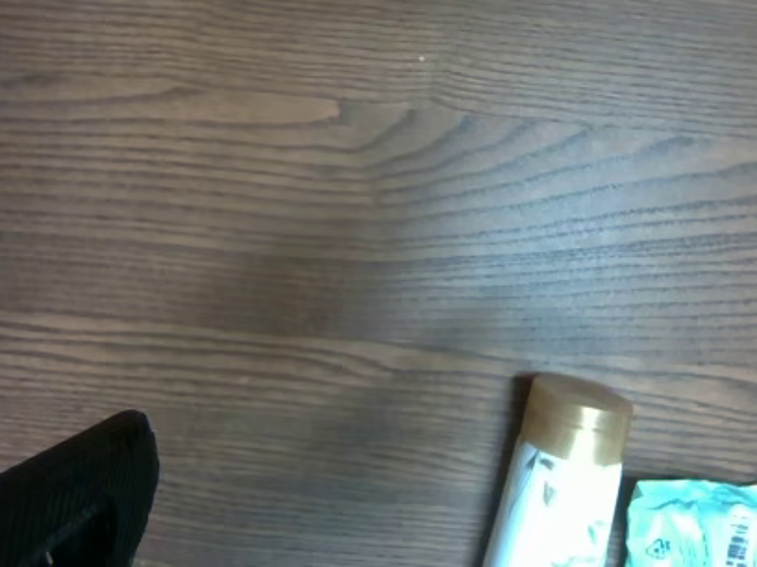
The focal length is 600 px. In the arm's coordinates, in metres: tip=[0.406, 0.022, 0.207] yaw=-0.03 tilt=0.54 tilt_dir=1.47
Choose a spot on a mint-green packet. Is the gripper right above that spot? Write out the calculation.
Mint-green packet: pixel (702, 521)
Where the gripper would land: (441, 335)
Error right in the picture ~ 0.125 m
Error up in the picture ~ -0.084 m
Picture right, in the arm's axes = (cos(yaw), sin(yaw)) = (cos(-0.03), sin(-0.03)) = (1.000, -0.030)
Picture up, in the arm's axes = (-sin(yaw), cos(yaw)) = (0.030, 1.000)
Move = error right * picture right + error up * picture up = 0.125 * (1.000, -0.030) + (-0.084) * (0.030, 1.000) = (0.122, -0.088) m
Goal = tip + move = (0.406, 0.022) + (0.122, -0.088) = (0.528, -0.066) m
Distance to move = sqrt(0.122**2 + (-0.088)**2) = 0.150 m
Lined up (within 0.02 m)? 0.150 >= 0.02, so no
